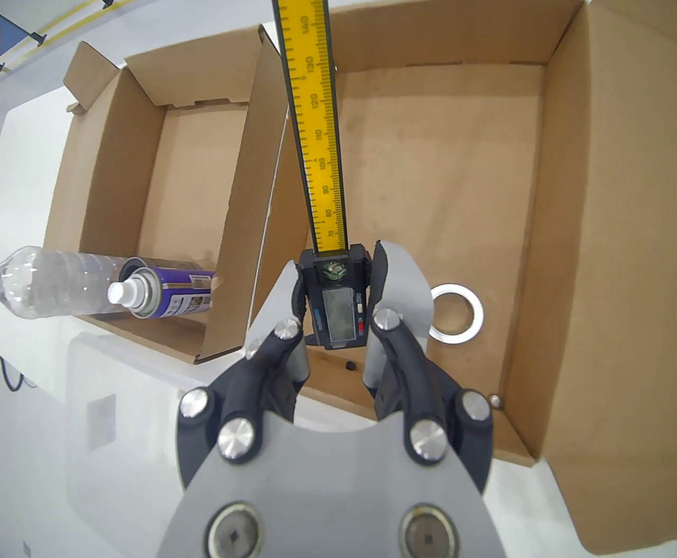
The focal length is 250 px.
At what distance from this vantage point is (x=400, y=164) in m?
0.245

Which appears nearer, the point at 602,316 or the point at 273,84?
the point at 602,316

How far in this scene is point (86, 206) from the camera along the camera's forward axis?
0.288 m

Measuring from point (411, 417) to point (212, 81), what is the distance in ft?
1.233

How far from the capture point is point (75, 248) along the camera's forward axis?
0.288 metres

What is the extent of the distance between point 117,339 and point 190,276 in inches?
9.19

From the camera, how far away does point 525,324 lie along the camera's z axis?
0.616 feet

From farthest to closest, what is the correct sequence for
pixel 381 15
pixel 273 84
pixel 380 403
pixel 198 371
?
pixel 198 371
pixel 273 84
pixel 381 15
pixel 380 403

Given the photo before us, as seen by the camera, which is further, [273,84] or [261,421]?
[273,84]

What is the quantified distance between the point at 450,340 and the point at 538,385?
0.216ft

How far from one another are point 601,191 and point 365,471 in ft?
0.661

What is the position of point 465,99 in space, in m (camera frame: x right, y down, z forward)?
(0.120, -0.160, 0.231)

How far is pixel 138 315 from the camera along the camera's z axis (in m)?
0.206

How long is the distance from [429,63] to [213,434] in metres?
0.325

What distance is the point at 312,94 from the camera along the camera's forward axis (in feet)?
0.289

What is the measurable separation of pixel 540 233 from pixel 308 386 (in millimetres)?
213

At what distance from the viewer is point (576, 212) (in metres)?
0.151

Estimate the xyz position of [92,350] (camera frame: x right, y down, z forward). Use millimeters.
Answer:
(-379, 127, 364)

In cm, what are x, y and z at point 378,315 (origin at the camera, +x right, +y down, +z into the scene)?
(1.4, 1.6, 8.7)

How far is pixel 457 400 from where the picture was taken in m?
0.069

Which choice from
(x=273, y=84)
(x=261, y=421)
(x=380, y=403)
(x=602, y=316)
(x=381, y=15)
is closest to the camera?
(x=261, y=421)

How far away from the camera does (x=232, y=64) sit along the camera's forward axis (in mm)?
258

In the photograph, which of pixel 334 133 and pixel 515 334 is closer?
pixel 334 133
